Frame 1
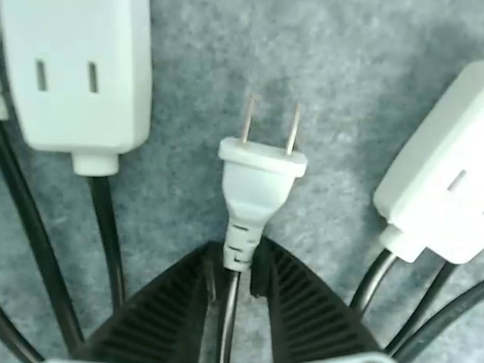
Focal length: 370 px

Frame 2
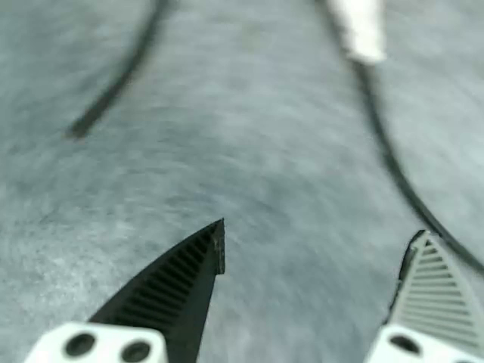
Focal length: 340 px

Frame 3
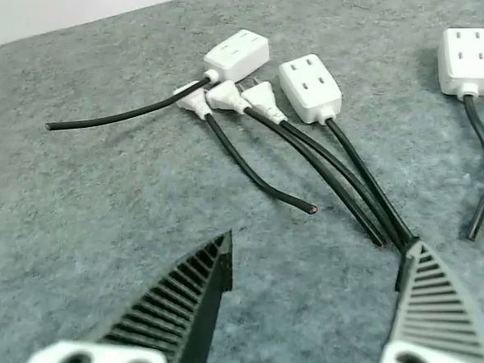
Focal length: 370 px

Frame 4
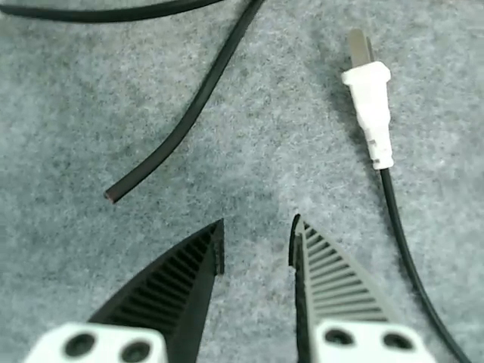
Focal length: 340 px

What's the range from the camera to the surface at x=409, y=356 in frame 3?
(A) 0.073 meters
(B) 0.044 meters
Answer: (A)
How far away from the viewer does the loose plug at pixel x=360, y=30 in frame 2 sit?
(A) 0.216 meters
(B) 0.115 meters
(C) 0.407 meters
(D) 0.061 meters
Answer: (B)
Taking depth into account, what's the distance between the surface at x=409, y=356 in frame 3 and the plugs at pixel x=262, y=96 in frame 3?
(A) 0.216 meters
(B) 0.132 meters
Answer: (A)
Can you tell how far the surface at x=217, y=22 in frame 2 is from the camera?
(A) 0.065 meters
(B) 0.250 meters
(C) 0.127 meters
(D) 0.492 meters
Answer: (C)
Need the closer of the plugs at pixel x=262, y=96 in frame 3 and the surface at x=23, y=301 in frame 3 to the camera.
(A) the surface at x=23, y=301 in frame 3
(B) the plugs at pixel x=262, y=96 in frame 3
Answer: (A)
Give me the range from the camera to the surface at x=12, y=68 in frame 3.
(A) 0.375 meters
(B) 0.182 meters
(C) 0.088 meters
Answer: (A)
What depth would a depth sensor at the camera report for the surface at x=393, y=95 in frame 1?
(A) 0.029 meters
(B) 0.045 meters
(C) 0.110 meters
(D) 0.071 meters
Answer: (C)
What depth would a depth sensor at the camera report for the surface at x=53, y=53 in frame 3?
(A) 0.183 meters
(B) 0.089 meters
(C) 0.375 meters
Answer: (C)
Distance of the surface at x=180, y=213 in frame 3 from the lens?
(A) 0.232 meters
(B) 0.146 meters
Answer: (A)
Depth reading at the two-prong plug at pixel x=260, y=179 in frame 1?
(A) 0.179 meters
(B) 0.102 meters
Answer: (B)
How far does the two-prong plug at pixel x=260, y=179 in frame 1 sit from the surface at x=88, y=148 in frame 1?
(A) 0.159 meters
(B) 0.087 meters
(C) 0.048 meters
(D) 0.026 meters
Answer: (C)
